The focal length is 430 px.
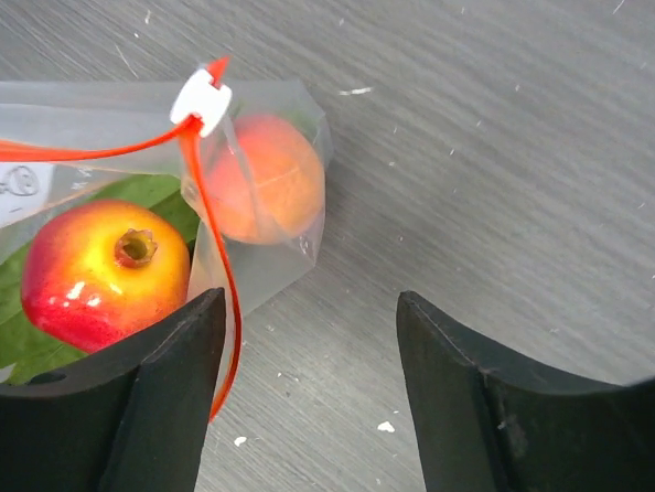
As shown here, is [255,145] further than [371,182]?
No

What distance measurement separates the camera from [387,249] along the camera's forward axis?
0.307 m

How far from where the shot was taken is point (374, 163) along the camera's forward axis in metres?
0.313

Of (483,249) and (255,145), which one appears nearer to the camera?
(255,145)

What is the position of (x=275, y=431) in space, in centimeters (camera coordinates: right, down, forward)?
(-3.8, 13.4, 30.9)

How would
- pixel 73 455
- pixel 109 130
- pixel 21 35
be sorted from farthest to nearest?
pixel 21 35, pixel 109 130, pixel 73 455

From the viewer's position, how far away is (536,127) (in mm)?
299

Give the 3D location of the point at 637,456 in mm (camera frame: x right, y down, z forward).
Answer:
(32, 22, 45)

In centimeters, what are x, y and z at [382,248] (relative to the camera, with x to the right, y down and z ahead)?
(3.8, 0.2, 30.8)

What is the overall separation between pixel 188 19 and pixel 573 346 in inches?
14.72

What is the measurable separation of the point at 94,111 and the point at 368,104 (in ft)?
0.728

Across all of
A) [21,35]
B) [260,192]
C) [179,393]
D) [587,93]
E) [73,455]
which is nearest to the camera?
[73,455]

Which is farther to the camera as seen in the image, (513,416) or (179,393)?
(179,393)

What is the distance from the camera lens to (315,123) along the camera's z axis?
12.66 inches

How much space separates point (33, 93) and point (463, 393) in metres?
0.419

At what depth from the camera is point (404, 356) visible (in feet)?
0.464

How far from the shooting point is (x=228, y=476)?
311 millimetres

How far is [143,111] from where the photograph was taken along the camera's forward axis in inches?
13.42

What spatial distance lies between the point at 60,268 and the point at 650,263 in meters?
0.339

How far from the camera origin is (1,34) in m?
0.369

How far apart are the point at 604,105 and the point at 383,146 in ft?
0.491

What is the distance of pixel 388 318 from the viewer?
0.995ft
